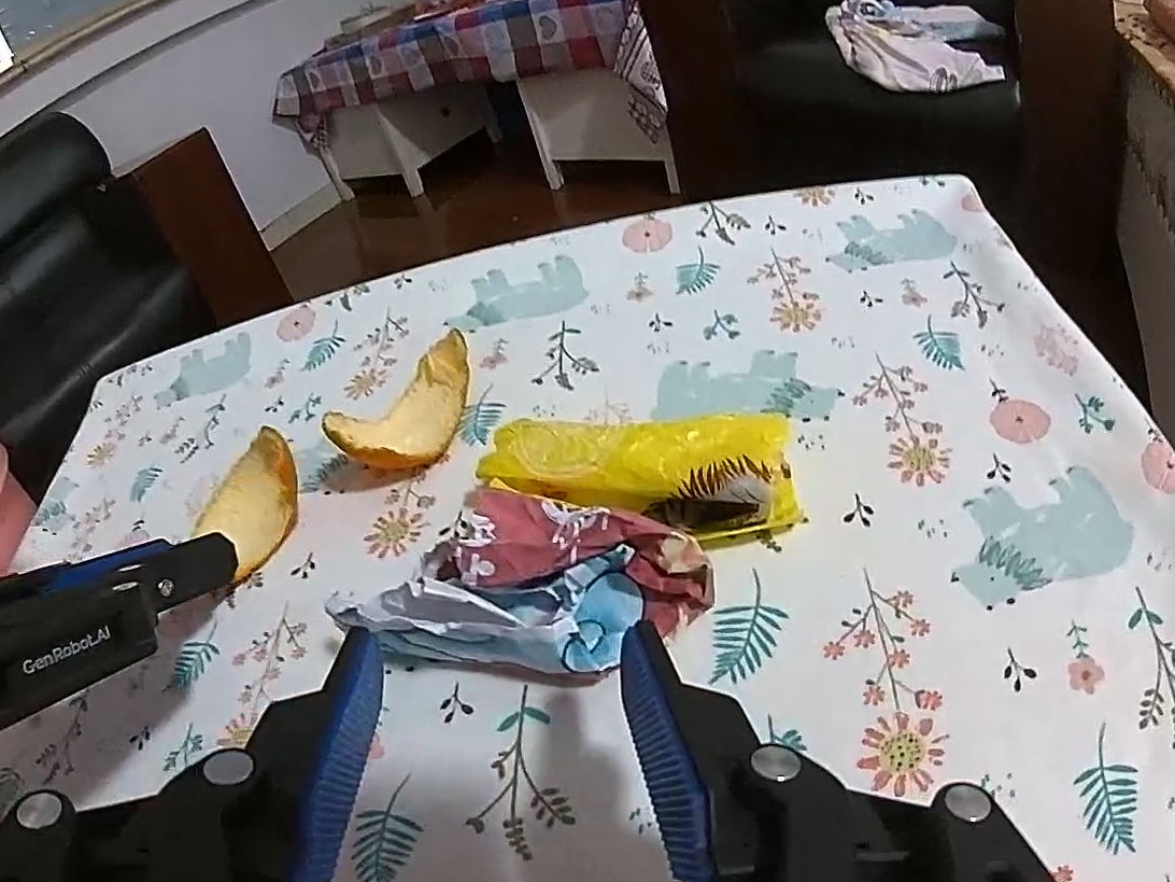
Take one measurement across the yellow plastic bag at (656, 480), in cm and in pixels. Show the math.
True size ≈ 8.9 cm
Opposite edges: (483, 484), (792, 477)
Size in pixels = √((792 - 483)² + (484 - 477)²) = 309 px
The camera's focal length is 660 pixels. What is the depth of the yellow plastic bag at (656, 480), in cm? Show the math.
Distance from the camera = focal length · true size / size in pixels = 660 · 8.9 / 309 = 19.0 cm
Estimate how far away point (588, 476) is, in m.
0.18
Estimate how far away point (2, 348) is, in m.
1.19
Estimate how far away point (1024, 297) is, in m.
0.20
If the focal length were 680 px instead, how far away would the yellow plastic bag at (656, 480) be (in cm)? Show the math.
Distance from the camera = focal length · true size / size in pixels = 680 · 8.9 / 309 = 19.6 cm
